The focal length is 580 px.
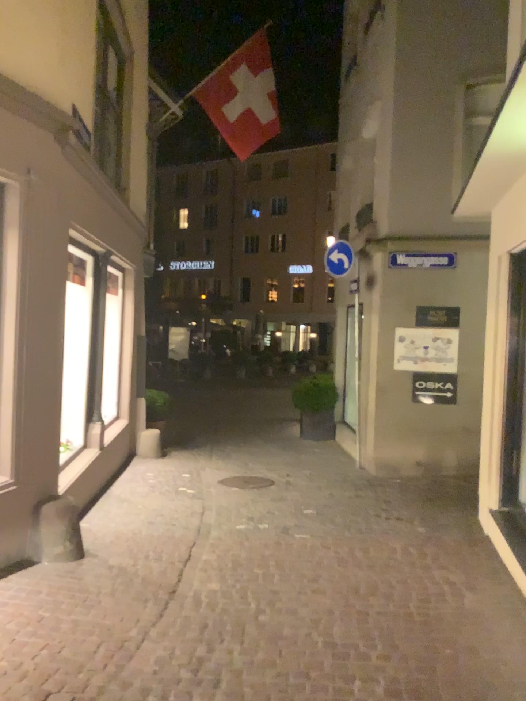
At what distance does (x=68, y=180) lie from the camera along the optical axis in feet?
15.6

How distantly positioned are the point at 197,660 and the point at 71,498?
2.17 m

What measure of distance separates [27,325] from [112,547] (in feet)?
6.06

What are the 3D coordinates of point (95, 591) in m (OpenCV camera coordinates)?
(-1.07, 1.60, 3.75)

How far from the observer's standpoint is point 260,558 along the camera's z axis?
14.7ft

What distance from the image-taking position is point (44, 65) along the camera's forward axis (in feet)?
13.8

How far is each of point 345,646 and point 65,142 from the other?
408 cm

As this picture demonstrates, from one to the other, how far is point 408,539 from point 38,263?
3.72 meters

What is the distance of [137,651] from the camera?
3.06m

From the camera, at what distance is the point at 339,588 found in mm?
3902

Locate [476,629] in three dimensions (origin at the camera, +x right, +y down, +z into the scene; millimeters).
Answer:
(1238, 1655, 3359)

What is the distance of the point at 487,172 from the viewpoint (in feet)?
13.8

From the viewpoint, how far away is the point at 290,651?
121 inches

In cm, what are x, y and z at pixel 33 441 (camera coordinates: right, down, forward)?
(-167, 71, 425)

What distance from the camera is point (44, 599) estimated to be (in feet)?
11.7

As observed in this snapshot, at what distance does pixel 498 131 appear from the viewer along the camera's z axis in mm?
3354
